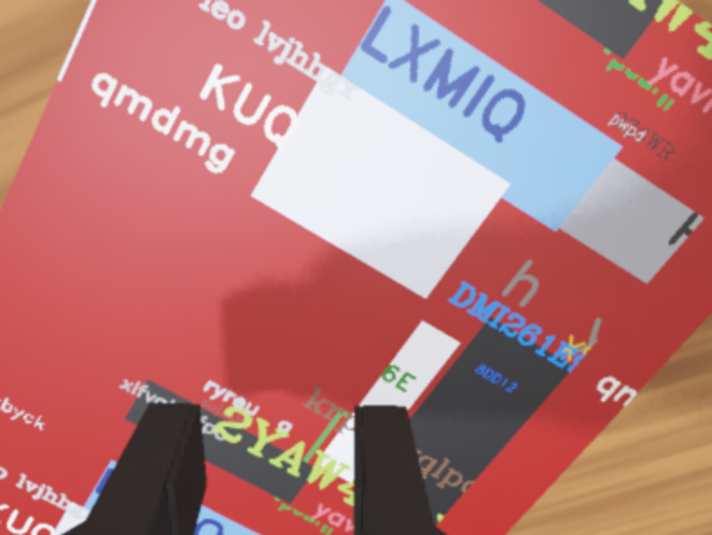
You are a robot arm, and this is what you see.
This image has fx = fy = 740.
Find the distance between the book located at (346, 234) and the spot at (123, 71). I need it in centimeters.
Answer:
The distance is about 6.0 cm.
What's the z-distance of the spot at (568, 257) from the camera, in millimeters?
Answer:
I'd estimate 172 mm.
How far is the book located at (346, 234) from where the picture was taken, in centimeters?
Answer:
About 17.1 cm.
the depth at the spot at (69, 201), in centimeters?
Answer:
16.9 cm, roughly.
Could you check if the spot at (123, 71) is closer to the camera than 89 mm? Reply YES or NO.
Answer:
NO
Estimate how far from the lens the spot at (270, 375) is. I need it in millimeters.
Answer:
Looks like 186 mm.
